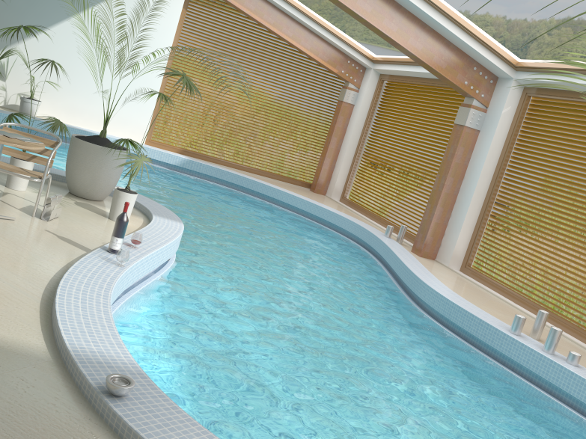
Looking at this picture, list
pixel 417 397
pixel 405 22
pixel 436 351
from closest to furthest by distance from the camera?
pixel 417 397 → pixel 436 351 → pixel 405 22

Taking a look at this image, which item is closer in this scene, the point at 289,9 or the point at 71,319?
the point at 71,319

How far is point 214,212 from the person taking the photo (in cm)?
1054

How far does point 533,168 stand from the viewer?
10.0 m

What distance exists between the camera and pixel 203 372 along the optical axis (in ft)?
14.8

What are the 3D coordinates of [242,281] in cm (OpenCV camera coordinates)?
(-54, 66, 706)

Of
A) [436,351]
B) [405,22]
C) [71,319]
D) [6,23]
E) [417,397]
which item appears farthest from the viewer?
[6,23]

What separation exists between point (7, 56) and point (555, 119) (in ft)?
31.8

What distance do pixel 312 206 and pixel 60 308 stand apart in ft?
29.8

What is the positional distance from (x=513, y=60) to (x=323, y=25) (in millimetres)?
5190

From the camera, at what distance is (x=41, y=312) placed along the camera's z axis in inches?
157

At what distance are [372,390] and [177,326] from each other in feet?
5.21

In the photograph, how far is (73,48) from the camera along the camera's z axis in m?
13.3

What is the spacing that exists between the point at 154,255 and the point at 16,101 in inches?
353

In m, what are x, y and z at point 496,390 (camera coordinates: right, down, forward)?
(1.84, 1.55, 6.17)

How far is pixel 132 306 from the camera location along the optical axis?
5324 mm

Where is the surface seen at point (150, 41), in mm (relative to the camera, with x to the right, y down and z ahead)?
(-3007, -3747, 13722)

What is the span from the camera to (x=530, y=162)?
10085 millimetres

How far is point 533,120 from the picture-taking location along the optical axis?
1024 cm

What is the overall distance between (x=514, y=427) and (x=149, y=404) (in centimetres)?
340

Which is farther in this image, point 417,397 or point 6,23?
point 6,23

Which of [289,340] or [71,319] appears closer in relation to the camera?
[71,319]

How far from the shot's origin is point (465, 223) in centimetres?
1047
